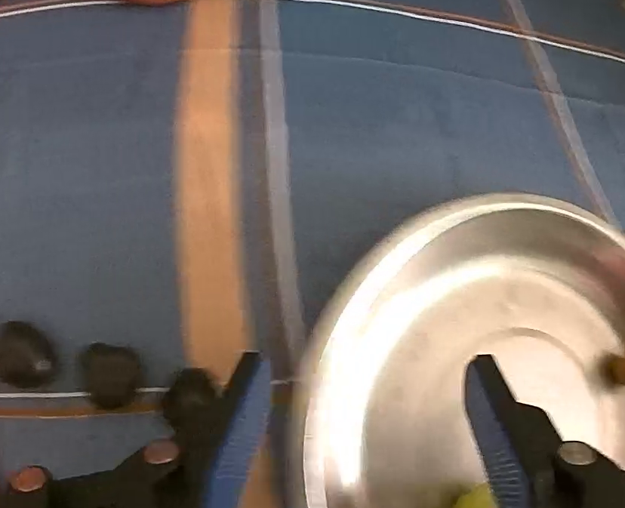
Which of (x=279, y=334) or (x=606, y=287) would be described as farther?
(x=606, y=287)

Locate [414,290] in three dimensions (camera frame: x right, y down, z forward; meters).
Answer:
(0.044, 0.016, 0.198)

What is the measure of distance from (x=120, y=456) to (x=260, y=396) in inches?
3.89

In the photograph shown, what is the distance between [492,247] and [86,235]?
18.6 centimetres

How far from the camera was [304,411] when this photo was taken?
0.509 ft

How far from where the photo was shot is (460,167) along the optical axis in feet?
0.76

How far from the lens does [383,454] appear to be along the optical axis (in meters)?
0.18

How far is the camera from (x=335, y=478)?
164mm

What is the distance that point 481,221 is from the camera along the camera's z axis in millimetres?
197

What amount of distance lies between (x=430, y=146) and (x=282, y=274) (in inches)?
4.09

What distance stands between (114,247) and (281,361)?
86mm

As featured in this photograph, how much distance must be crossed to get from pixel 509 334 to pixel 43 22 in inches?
12.34

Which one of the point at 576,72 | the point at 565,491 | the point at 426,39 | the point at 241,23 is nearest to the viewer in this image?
the point at 565,491

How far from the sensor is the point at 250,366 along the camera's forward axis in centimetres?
10.9

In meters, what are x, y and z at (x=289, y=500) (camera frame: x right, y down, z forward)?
(-0.011, 0.100, 0.170)

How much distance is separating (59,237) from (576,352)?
26.1cm

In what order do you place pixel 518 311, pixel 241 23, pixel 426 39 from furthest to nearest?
1. pixel 426 39
2. pixel 241 23
3. pixel 518 311

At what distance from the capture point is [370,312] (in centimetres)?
17.6

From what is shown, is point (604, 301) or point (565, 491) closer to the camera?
point (565, 491)

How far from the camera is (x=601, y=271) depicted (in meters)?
0.22

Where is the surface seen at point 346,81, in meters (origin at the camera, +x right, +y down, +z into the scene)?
(0.017, -0.092, 0.236)

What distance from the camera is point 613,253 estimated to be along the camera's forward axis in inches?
8.27

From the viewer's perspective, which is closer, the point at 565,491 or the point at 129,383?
the point at 565,491
